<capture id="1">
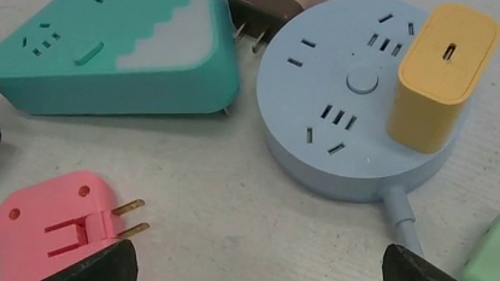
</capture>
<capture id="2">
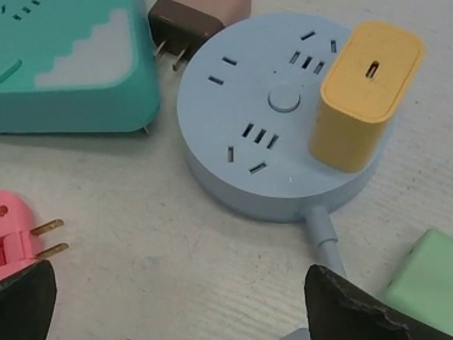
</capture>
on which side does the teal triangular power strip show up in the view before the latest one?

left

